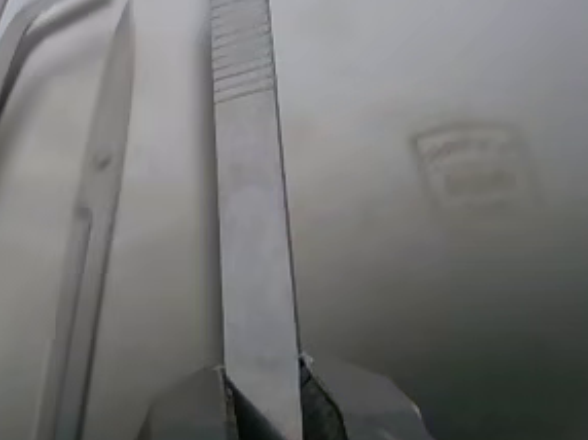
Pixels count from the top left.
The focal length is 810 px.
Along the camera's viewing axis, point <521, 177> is 0.154m out.
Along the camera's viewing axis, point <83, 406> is 0.117m out.
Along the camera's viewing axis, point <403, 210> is 0.146m out.
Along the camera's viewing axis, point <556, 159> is 0.157m out.
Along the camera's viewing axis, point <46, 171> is 0.141m out.
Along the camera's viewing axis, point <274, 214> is 0.108m out.
